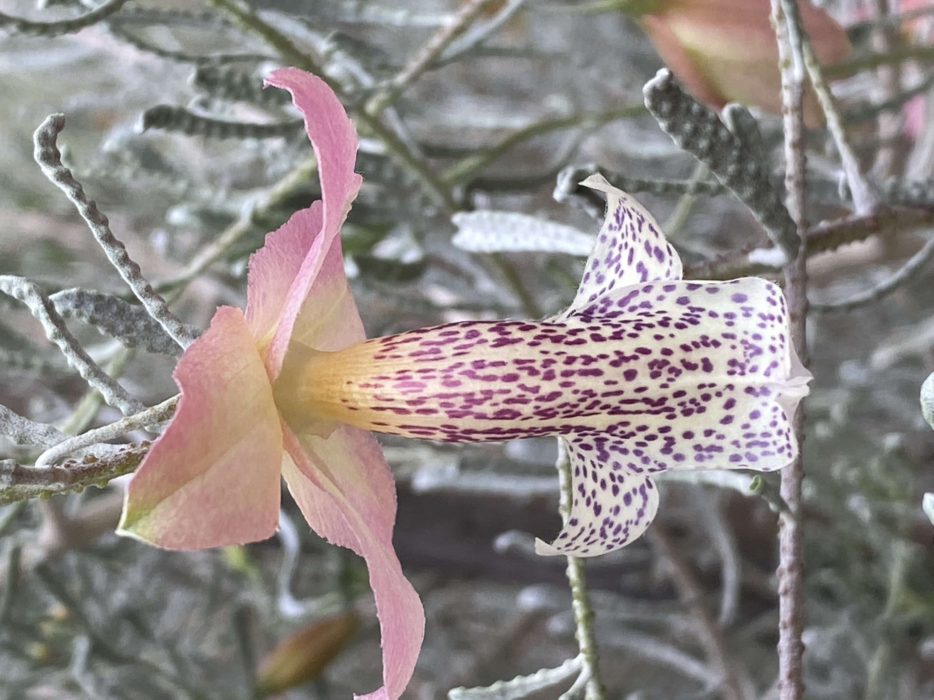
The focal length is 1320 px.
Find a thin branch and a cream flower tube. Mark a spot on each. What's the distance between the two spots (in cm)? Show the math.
Thin branch: at (103, 229), depth ≈ 6.5 cm
Cream flower tube: at (588, 381), depth ≈ 6.6 cm
Gap in the image plane ≈ 2.5 cm
Depth gap = 6.6 - 6.5 = 0.1 cm
Straight-line distance = sqrt(gap in the image plane^2 + depth gap^2) = sqrt(2.5^2 + 0.1^2) = 2.5 cm
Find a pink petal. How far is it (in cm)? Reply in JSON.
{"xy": [334, 202], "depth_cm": 6.4}
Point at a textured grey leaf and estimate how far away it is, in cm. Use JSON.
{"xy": [118, 319], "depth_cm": 6.9}
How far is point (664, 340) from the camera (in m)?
0.066
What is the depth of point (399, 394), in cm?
6.7
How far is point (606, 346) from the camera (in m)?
0.066
